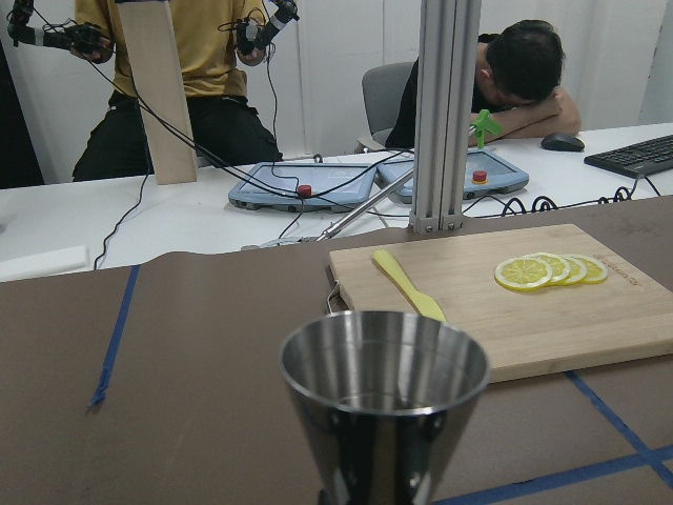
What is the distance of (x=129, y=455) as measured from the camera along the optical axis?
36.5 centimetres

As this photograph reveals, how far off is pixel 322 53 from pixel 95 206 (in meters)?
1.617

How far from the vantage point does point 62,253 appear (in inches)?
34.09

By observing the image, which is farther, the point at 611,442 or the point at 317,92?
the point at 317,92

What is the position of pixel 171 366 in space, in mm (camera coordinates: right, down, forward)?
(-152, 102, 449)

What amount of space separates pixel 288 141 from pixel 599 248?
6.871 feet

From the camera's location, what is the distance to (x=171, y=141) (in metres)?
1.133

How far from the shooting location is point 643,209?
2.347 ft

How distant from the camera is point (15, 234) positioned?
0.958 metres

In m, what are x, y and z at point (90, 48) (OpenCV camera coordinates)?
(-0.646, -0.542, 1.280)

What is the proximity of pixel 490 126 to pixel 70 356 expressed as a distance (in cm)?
111.1

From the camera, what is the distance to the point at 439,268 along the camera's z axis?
0.552 m

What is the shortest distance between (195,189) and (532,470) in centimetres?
97.7

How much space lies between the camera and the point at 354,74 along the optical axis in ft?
8.010

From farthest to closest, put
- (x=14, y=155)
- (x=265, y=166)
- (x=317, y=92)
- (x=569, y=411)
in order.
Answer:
(x=317, y=92) → (x=14, y=155) → (x=265, y=166) → (x=569, y=411)

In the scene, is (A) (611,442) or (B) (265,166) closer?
(A) (611,442)

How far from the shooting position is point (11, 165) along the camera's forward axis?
2099 mm

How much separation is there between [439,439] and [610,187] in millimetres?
1061

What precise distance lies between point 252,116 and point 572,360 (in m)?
1.279

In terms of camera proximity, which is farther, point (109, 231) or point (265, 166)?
point (265, 166)

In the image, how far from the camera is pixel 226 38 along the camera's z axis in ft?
4.883

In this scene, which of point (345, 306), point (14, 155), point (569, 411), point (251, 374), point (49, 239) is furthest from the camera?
point (14, 155)

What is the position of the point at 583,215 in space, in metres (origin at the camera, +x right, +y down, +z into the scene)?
(0.356, -0.058, 0.708)
